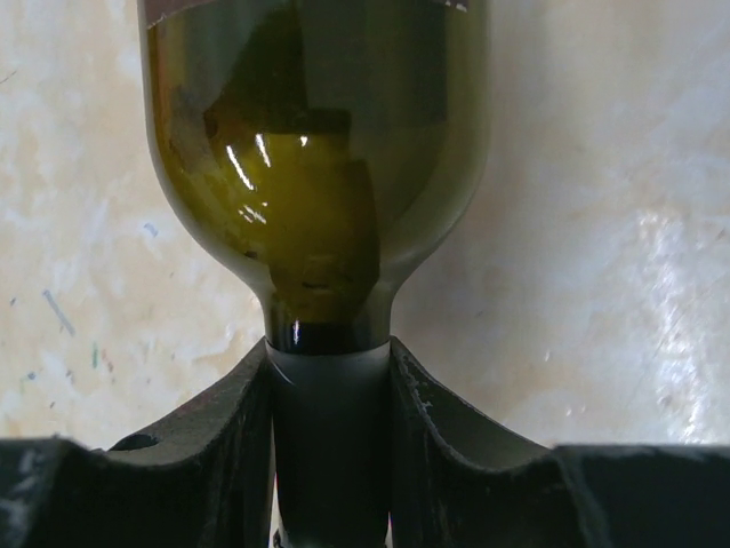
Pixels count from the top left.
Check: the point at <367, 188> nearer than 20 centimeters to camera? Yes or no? Yes
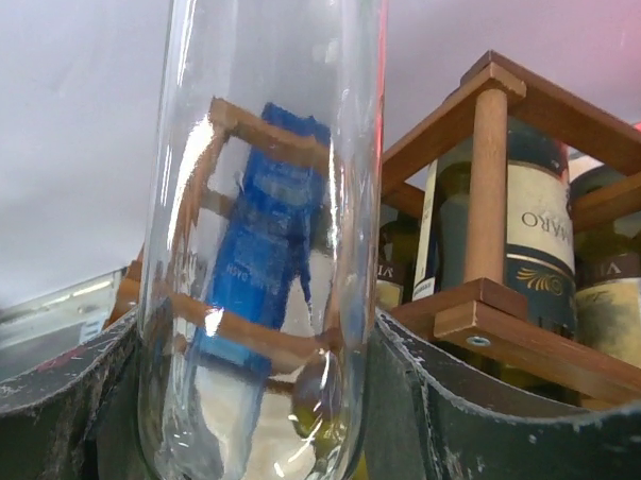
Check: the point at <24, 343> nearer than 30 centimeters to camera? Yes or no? No
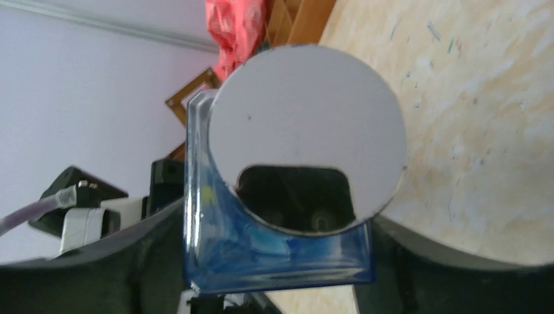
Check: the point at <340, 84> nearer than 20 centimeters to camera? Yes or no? Yes
